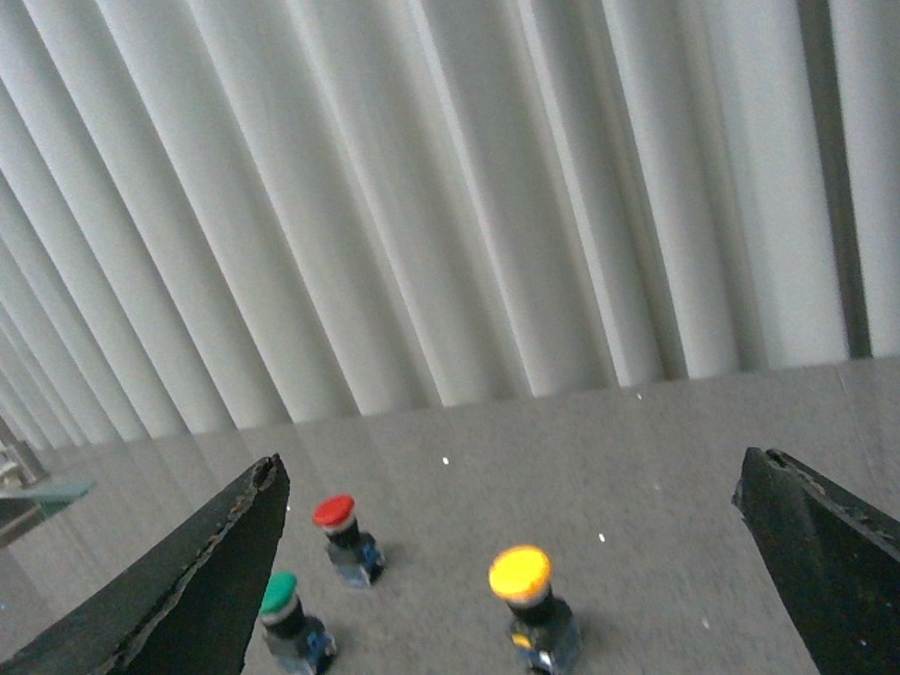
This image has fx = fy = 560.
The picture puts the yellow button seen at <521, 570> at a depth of 330mm.
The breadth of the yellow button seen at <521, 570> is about 36mm.
